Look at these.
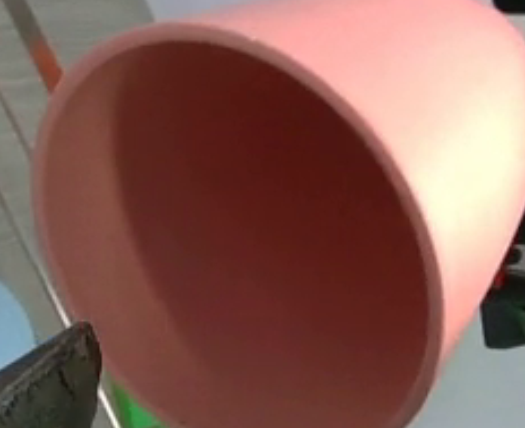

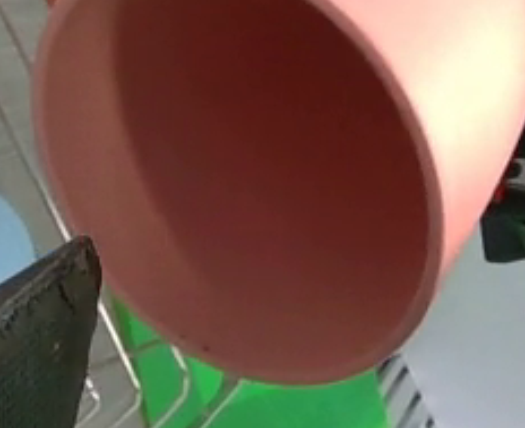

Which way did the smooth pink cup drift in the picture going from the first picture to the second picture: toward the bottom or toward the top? toward the top
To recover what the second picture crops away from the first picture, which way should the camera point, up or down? up
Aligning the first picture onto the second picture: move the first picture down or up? up
